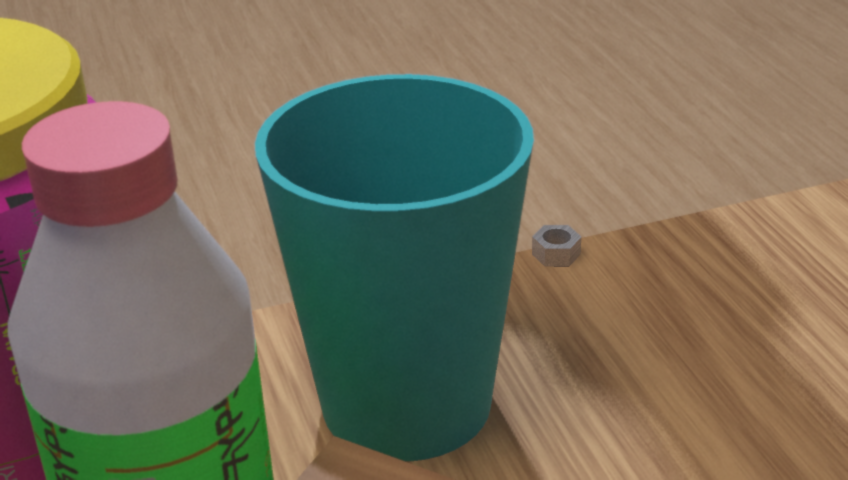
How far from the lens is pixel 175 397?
0.879 feet

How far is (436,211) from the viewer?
32.1cm

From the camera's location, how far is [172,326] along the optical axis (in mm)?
264

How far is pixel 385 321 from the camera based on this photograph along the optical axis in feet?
1.131

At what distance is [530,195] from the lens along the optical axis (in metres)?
1.782

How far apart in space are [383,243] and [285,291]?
1.290m

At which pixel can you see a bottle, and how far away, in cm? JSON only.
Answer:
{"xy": [131, 313], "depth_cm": 26.0}

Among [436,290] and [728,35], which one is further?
[728,35]

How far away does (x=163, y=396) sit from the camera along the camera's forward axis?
26.6 centimetres

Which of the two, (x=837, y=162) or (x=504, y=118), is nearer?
(x=504, y=118)

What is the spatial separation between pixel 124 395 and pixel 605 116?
1760 millimetres

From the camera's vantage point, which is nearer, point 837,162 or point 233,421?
point 233,421

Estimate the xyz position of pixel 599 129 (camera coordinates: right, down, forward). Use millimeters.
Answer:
(273, -172, 1939)

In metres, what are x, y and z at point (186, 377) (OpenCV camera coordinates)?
(-0.051, 0.029, 0.267)

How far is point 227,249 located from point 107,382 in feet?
4.728

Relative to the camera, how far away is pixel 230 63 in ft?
7.125

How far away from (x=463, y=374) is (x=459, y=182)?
62 mm

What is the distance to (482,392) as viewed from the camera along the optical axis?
1.251 feet
